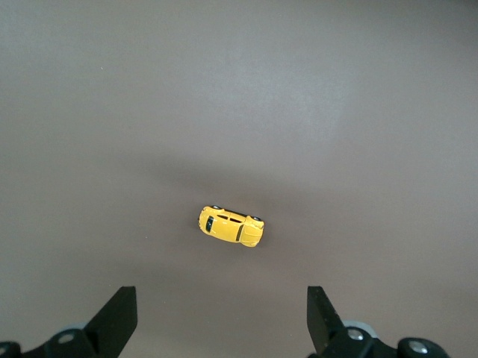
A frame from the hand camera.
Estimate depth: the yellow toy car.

0.453 m

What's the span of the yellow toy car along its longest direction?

0.105 m

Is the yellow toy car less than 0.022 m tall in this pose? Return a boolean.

False

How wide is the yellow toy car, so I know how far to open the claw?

0.046 m

